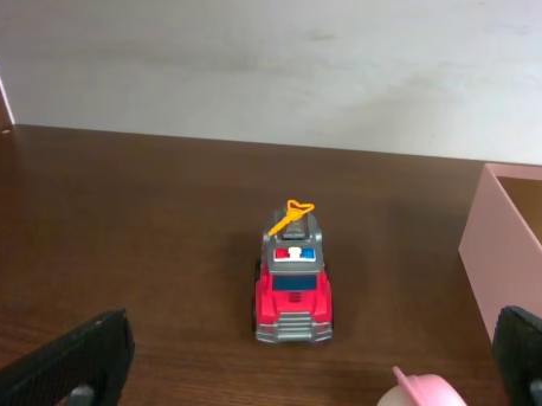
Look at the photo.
**What lateral offset separates the toy truck located at (292, 283) from the gripper's fingertips? (Unit: cm)**
left: 1.7 centimetres

**The toy truck located at (292, 283) is how far from the camera? (Unit: cm)**
27.9 centimetres

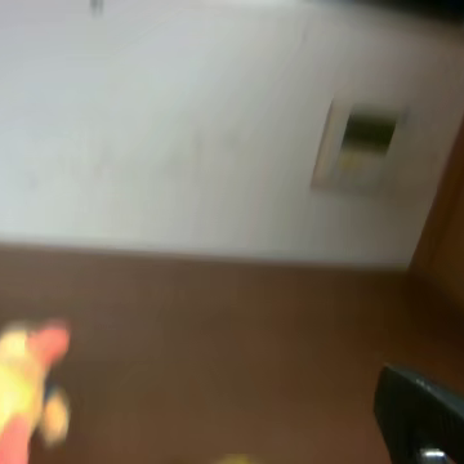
**What lateral offset separates the yellow plush duck located at (16, 358) from the gripper's fingertips? (Unit: cm)**
left: 12.7 centimetres

**The yellow plush duck located at (16, 358) is how far from the camera? (Unit: cm)**
31.0 centimetres

